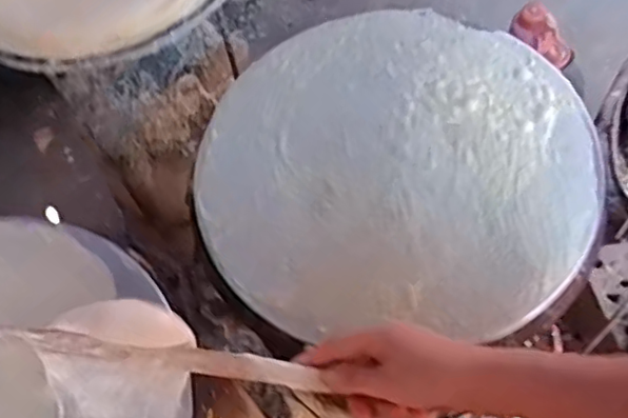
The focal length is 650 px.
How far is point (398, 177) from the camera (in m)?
0.595
